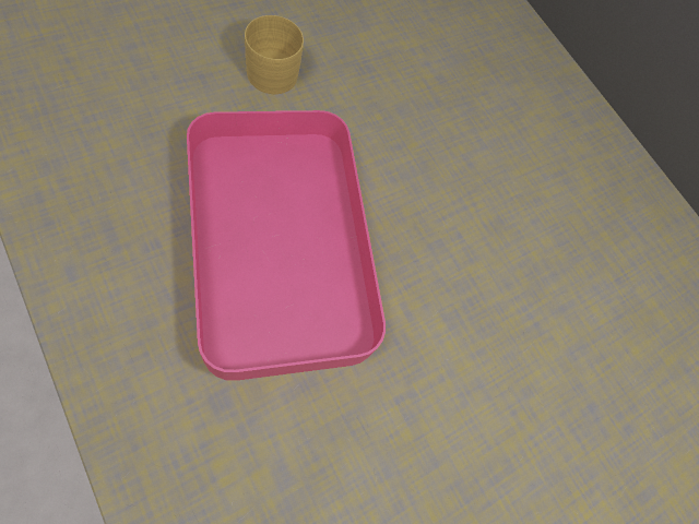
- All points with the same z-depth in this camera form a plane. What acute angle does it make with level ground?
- 25 degrees.
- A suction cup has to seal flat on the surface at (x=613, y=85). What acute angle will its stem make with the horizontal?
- 0 degrees.
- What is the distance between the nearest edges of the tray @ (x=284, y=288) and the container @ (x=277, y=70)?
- 0.063 metres.
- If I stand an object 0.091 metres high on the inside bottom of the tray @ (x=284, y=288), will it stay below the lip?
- Nope.
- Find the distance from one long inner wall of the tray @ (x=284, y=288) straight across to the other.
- 0.187 metres.
